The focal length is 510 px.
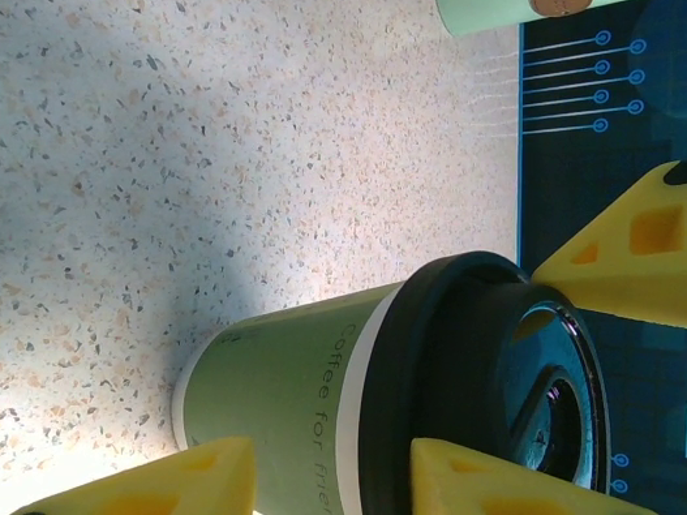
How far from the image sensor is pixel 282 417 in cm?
11.8

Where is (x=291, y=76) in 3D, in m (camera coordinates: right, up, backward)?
(-0.024, 0.083, -0.236)

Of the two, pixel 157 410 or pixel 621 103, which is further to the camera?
pixel 621 103

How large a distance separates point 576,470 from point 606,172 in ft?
2.097

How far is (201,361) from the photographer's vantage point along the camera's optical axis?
167 millimetres

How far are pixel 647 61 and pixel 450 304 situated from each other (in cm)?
68.9

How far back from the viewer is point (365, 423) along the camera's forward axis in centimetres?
9.7

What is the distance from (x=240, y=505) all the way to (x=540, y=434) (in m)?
0.074

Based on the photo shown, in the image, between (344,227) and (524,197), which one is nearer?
(344,227)

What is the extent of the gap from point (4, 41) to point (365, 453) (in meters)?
0.134

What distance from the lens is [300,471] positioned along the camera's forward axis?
0.110 metres

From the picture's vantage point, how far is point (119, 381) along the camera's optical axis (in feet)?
0.517

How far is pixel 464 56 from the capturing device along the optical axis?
461 mm

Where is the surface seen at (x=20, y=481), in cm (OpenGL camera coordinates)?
(-8.7, -6.1, -13.1)

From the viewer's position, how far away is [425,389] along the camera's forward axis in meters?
0.099

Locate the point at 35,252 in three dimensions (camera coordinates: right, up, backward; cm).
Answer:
(-8.4, 0.1, -13.5)

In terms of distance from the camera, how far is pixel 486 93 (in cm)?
52.8

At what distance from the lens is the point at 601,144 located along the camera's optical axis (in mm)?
675

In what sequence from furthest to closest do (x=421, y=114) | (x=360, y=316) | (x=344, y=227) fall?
(x=421, y=114) → (x=344, y=227) → (x=360, y=316)

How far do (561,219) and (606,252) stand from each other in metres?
0.634

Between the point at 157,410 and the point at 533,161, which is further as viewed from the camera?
the point at 533,161

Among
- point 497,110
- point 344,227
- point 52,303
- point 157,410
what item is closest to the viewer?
point 52,303

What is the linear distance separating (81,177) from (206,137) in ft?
0.181
